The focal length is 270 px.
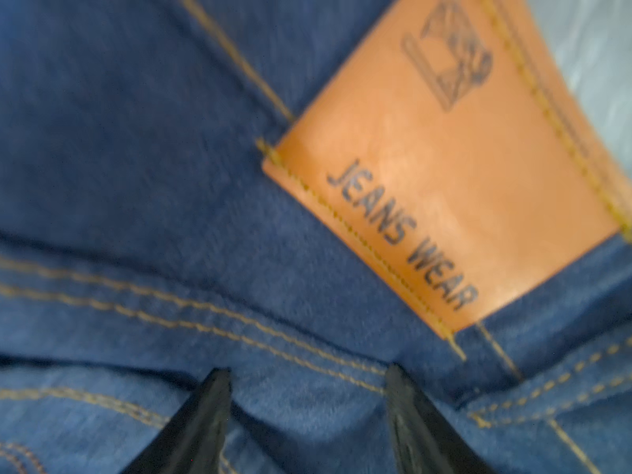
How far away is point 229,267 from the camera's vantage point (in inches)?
3.08

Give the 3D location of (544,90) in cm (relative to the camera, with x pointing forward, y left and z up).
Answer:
(6.2, -5.2, 3.1)

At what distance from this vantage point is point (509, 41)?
58mm

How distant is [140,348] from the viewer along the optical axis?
82 millimetres

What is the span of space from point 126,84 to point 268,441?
0.391ft

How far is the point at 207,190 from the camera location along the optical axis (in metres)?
0.071

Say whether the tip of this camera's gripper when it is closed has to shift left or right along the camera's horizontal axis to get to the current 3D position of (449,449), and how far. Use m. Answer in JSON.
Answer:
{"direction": "right", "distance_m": 0.035}

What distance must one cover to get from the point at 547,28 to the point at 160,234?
10.4cm

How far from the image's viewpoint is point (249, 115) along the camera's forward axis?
2.58 inches

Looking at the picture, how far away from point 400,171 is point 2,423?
0.144 meters

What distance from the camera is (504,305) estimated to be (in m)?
0.087

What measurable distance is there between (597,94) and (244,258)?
0.312ft

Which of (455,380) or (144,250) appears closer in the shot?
(144,250)

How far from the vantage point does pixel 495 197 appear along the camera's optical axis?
0.071 metres

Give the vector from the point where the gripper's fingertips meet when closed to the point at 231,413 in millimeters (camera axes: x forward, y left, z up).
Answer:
(1, 26, -12)

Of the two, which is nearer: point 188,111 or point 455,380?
point 188,111

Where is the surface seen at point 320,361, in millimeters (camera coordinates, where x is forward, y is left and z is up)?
(90, -1, -39)

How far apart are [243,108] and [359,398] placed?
97mm

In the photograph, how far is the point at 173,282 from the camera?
0.257 ft

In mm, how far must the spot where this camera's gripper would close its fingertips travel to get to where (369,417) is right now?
30

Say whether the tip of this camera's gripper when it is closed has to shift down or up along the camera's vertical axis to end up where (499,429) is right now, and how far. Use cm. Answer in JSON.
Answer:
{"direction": "down", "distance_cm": 1.9}

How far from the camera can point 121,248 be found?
0.074 meters

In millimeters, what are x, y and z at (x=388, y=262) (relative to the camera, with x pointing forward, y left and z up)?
(81, -22, -7)

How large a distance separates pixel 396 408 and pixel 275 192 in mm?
75

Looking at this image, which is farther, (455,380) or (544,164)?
(455,380)
